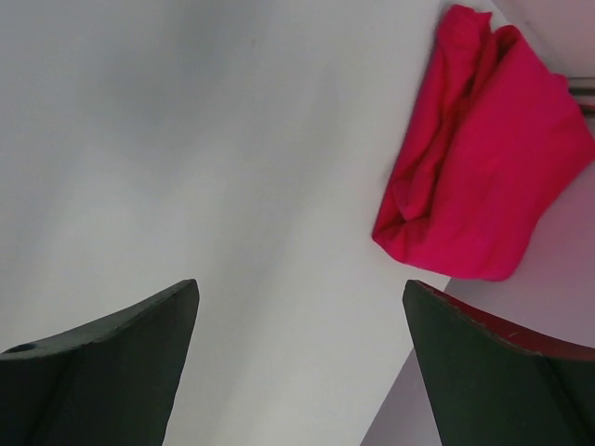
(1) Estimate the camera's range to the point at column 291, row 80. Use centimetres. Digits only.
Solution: 24.2
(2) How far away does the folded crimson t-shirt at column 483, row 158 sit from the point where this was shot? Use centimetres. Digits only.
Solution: 30.5
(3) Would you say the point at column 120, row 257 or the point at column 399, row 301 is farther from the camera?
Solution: point at column 399, row 301
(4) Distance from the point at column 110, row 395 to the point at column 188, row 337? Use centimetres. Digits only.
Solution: 5.5
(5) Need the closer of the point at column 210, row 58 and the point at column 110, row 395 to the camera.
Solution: point at column 110, row 395
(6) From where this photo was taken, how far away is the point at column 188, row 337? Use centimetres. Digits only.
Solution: 13.6
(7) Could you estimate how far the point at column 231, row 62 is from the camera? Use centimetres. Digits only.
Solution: 22.0
